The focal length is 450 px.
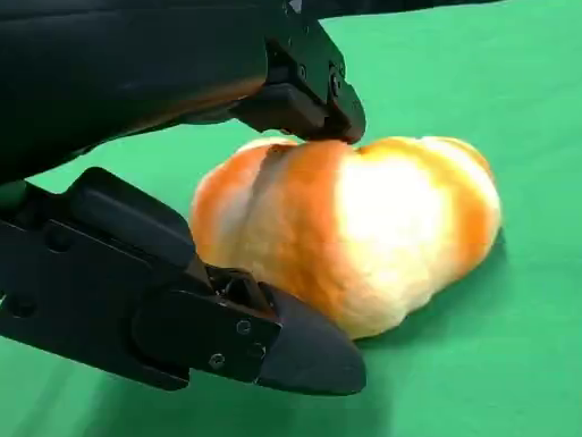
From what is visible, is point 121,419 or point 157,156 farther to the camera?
point 157,156

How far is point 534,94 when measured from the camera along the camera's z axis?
250 millimetres

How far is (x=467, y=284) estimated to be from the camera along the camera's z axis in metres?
0.15

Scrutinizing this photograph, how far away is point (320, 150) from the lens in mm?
130

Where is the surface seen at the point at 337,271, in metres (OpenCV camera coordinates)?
(0.012, 0.014, 0.118)

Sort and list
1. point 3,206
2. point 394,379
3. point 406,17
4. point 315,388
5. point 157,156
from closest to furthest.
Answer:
point 3,206 → point 315,388 → point 394,379 → point 157,156 → point 406,17

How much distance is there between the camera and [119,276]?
81 mm

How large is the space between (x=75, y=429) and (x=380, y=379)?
0.310 ft

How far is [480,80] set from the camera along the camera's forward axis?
0.914 feet

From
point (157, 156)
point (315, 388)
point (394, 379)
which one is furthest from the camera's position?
point (157, 156)

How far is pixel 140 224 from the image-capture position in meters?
0.08

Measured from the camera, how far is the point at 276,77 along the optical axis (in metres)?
0.11

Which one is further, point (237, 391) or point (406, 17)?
point (406, 17)

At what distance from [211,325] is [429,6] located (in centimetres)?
76.0

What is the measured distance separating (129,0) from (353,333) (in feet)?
0.33

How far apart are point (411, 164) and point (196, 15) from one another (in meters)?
0.08

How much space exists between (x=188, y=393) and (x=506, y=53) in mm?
292

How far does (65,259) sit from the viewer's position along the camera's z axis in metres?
0.08

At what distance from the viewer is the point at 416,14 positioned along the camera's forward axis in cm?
40.2

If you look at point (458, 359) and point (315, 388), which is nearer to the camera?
point (315, 388)

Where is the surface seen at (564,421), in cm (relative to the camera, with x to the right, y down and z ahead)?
(6.7, 5.0, 11.1)

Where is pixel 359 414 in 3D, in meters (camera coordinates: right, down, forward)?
(0.018, 0.054, 0.123)

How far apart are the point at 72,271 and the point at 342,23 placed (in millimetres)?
422
